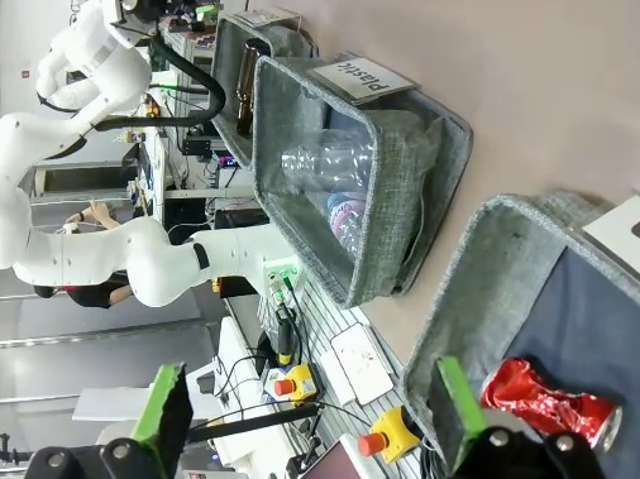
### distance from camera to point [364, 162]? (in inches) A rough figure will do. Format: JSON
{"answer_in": 22}

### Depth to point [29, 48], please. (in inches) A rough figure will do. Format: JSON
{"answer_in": 166}

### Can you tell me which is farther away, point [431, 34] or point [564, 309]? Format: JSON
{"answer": "point [431, 34]"}

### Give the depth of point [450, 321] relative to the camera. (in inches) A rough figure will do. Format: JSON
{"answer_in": 15}

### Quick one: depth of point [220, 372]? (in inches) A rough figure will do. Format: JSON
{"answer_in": 52}

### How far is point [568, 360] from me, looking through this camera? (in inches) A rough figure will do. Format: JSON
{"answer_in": 13}

